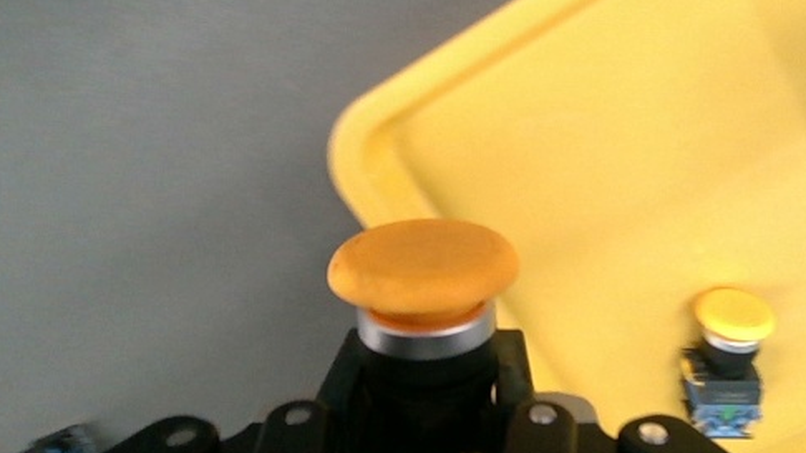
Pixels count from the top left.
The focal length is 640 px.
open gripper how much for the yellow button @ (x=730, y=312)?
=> 3.9 cm
